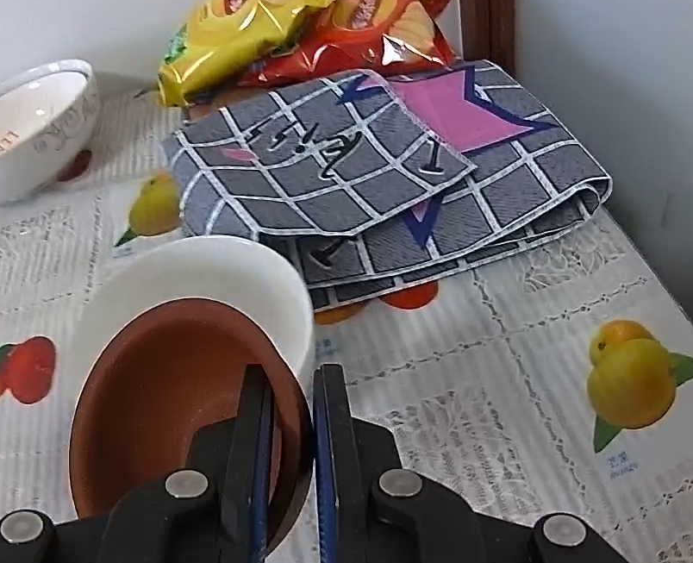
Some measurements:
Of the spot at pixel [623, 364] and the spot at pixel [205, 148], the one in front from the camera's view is the spot at pixel [623, 364].
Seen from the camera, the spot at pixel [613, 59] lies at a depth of 41.9 centimetres.
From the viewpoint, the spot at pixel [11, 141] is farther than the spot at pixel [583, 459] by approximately 25.2 centimetres.
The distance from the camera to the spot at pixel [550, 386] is 26.2 centimetres.
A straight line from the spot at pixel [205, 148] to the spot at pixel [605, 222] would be 27.9 centimetres long.
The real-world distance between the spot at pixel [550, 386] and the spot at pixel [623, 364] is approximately 4.5 centimetres.
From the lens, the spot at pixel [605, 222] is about 32.5 centimetres away.
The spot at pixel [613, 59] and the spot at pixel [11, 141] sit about 62.5 centimetres from each other.
